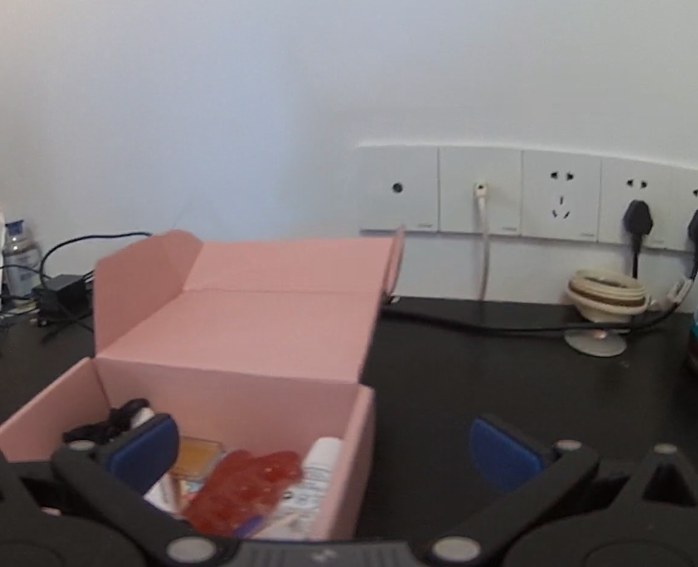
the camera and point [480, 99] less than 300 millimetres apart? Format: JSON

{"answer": false}

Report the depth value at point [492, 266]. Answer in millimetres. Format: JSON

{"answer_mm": 456}

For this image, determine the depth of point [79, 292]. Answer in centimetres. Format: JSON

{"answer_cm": 50.1}

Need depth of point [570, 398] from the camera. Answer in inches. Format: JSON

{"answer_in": 11.0}

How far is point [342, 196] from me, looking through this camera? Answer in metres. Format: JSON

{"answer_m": 0.479}

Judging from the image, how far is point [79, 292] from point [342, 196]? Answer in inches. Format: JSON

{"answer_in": 13.9}

